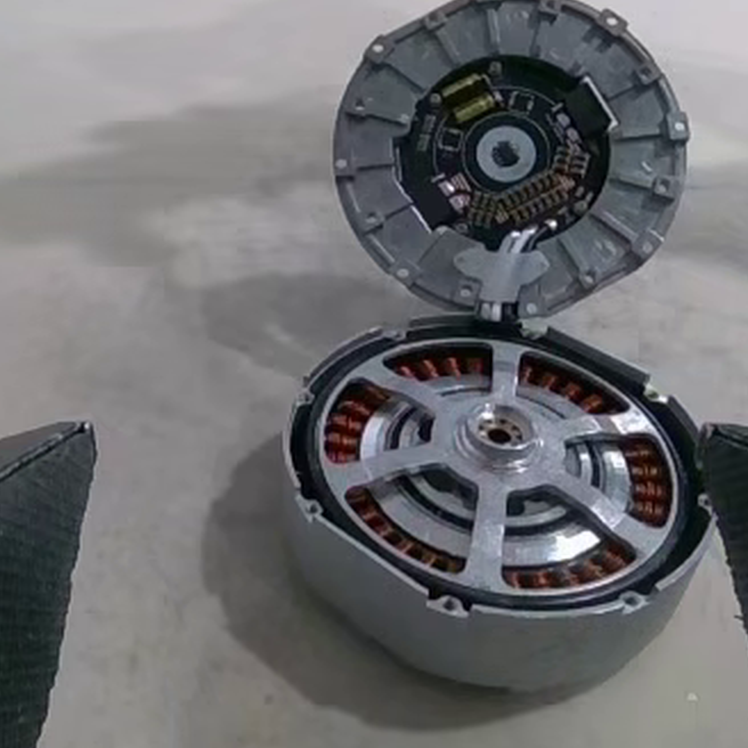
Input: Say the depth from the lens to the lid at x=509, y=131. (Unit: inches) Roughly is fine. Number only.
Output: 8
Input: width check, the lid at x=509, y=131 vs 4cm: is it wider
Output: yes
